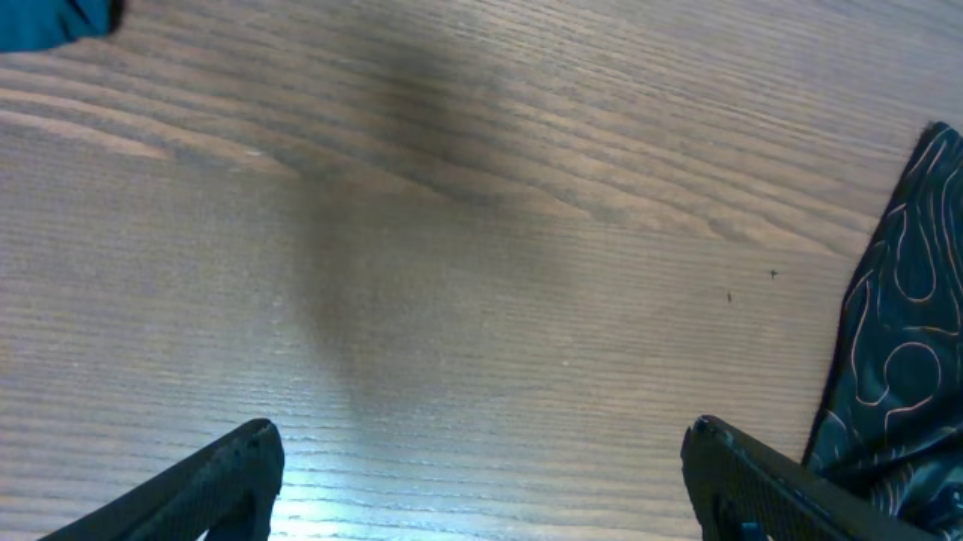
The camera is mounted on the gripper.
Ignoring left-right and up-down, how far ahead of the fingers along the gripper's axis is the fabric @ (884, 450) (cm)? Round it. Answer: ~15 centimeters
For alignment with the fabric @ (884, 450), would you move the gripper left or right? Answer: right
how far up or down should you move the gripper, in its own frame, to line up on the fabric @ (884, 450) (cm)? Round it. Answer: down: 16 centimeters
